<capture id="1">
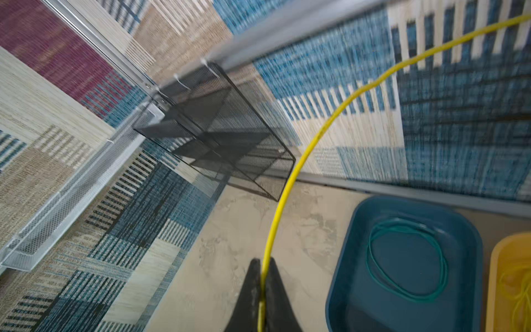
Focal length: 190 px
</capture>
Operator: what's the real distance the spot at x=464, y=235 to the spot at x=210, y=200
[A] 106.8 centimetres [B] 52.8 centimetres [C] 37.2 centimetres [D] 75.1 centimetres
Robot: D
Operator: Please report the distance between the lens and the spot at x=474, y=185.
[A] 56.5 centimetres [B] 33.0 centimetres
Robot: B
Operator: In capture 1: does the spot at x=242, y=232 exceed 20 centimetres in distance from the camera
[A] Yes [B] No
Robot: A
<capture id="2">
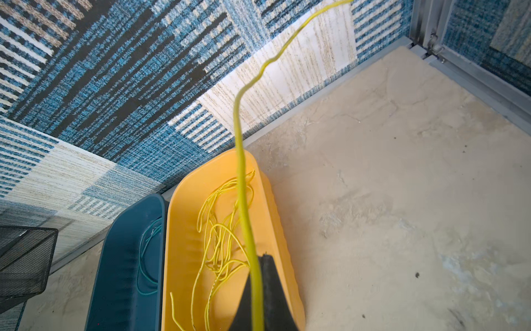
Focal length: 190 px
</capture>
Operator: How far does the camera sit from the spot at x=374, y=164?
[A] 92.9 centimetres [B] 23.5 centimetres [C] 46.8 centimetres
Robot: B
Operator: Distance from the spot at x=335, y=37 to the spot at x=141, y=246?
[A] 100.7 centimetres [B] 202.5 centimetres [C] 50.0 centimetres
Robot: C
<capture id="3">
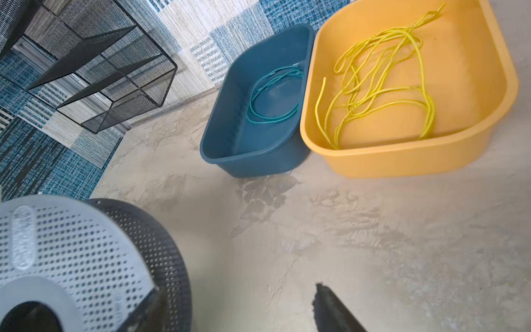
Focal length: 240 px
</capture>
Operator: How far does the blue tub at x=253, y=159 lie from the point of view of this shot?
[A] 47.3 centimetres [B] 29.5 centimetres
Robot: B
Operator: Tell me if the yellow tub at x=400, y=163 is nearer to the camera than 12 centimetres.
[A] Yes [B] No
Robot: B
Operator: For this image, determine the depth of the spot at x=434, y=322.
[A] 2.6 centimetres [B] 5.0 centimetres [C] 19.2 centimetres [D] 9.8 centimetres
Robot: C
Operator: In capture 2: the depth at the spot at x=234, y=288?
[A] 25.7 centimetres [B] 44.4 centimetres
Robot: A
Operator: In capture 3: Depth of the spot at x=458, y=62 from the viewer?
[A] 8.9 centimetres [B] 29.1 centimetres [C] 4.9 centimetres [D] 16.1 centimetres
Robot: B
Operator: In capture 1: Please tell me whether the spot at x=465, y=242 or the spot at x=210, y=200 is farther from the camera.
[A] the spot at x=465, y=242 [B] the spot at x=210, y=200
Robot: B
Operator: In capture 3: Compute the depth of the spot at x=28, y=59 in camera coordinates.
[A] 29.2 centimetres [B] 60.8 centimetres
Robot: B
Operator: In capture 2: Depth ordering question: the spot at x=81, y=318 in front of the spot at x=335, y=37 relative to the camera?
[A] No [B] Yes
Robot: A
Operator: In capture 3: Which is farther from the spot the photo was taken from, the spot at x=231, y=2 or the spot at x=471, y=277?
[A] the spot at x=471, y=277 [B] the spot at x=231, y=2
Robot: B
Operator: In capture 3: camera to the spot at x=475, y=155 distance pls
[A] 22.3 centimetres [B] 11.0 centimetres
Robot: A
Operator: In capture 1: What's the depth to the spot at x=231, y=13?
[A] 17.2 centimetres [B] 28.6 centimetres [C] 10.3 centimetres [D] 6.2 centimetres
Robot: B
